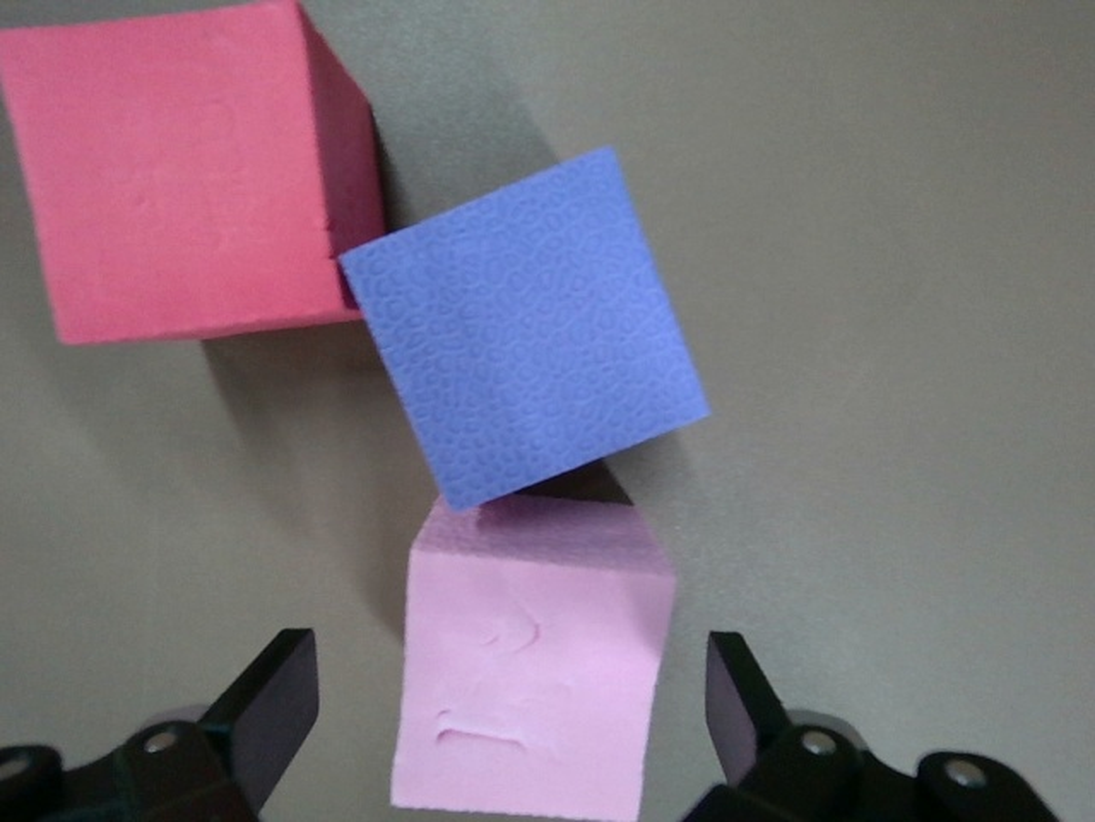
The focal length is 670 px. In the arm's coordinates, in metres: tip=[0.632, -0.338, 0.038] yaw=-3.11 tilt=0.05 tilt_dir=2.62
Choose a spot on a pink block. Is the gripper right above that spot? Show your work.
Pink block: pixel (532, 670)
Going straight down, the gripper lands at: (511, 669)
Gap right in the picture ≈ 0.005 m
Gap up in the picture ≈ 0.007 m
Picture right, in the arm's axes = (cos(yaw), sin(yaw)) = (cos(-3.11), sin(-3.11)) = (-1.000, -0.032)
Picture up, in the arm's axes = (-sin(yaw), cos(yaw)) = (0.032, -1.000)
Move = gap right × picture right + gap up × picture up = 0.005 × (-1.000, -0.032) + 0.007 × (0.032, -1.000) = (-0.005, -0.007) m
Target = tip + move = (0.632, -0.338) + (-0.005, -0.007) = (0.627, -0.345) m
Distance to move = √((-0.005)² + (-0.007)²) = 0.009 m
Lined up (within 0.02 m)? 0.009 < 0.02, so yes
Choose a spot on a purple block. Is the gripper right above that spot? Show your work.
Purple block: pixel (522, 353)
Going straight down, the gripper lands at: (511, 669)
Gap right in the picture ≈ 0.004 m
Gap up in the picture ≈ 0.078 m
Picture right, in the arm's axes = (cos(yaw), sin(yaw)) = (cos(-3.11), sin(-3.11)) = (-1.000, -0.032)
Picture up, in the arm's axes = (-sin(yaw), cos(yaw)) = (0.032, -1.000)
Move = gap right × picture right + gap up × picture up = 0.004 × (-1.000, -0.032) + 0.078 × (0.032, -1.000) = (-0.002, -0.078) m
Target = tip + move = (0.632, -0.338) + (-0.002, -0.078) = (0.630, -0.416) m
Distance to move = √((-0.002)² + (-0.078)²) = 0.078 m
Lined up (within 0.02 m)? 0.078 ≥ 0.02, so no
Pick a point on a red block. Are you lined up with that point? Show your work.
Red block: pixel (180, 163)
Going straight down, the gripper lands at: (511, 669)
Gap right in the picture ≈ -0.063 m
Gap up in the picture ≈ 0.117 m
Picture right, in the arm's axes = (cos(yaw), sin(yaw)) = (cos(-3.11), sin(-3.11)) = (-1.000, -0.032)
Picture up, in the arm's axes = (-sin(yaw), cos(yaw)) = (0.032, -1.000)
Move = gap right × picture right + gap up × picture up = -0.063 × (-1.000, -0.032) + 0.117 × (0.032, -1.000) = (0.067, -0.115) m
Target = tip + move = (0.632, -0.338) + (0.067, -0.115) = (0.699, -0.453) m
Distance to move = √(0.067² + (-0.115)²) = 0.133 m
Lined up (within 0.02 m)? 0.133 ≥ 0.02, so no
